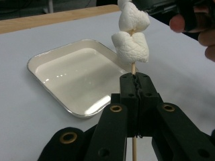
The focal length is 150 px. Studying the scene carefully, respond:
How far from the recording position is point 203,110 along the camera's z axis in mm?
253

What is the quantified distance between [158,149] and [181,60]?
345 mm

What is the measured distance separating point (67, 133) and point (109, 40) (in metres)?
0.331

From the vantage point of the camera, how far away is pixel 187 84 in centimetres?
29.8

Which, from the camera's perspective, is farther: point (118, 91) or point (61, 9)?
point (61, 9)

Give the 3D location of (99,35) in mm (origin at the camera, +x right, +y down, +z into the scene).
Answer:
(-19, -117, 379)

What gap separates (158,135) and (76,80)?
20.3 centimetres

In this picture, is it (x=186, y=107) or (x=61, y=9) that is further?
(x=61, y=9)

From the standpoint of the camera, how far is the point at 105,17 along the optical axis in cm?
45.9

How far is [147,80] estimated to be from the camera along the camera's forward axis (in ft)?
0.308

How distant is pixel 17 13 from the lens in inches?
64.44

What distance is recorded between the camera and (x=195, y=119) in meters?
0.237

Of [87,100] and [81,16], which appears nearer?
[87,100]

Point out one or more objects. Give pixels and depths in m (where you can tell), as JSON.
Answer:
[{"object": "white tray", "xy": [60, 97]}, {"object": "thin wooden skewer", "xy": [132, 68]}, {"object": "pale blue table cover", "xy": [7, 111], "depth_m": 0.202}]

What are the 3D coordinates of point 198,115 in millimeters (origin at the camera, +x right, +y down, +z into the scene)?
(161, 61, 244)

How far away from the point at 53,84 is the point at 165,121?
21.4 centimetres

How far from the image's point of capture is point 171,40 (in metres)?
0.432

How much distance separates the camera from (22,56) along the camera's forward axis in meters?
0.279
